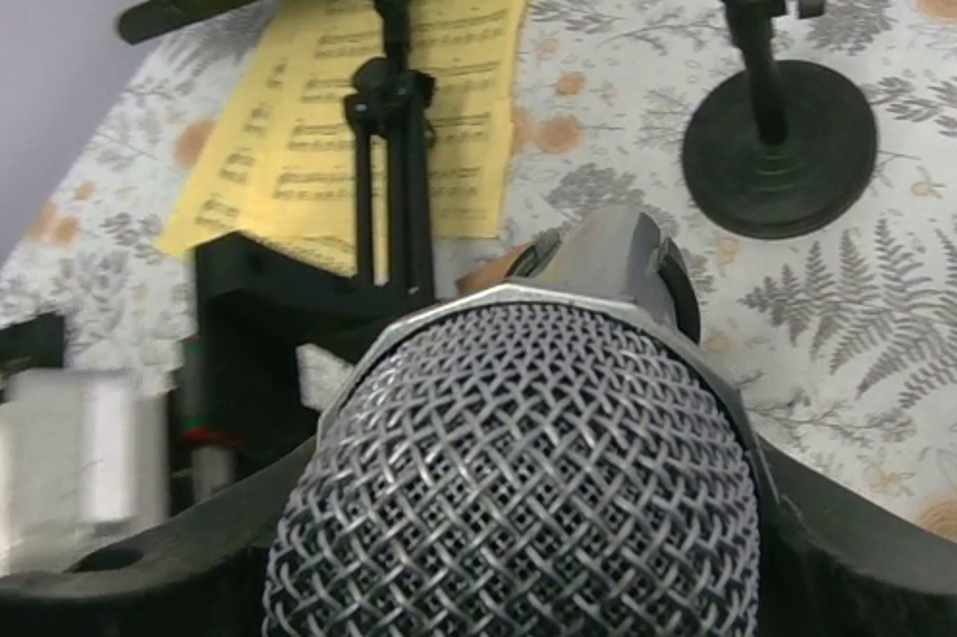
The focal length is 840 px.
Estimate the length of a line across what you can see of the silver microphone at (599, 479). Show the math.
True size ≈ 5.1 cm
Edges: (300, 479), (765, 479)
Apparent size = 765 − 300 = 465 px
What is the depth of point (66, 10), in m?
0.718
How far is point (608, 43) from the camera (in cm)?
56.5
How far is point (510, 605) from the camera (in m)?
0.075
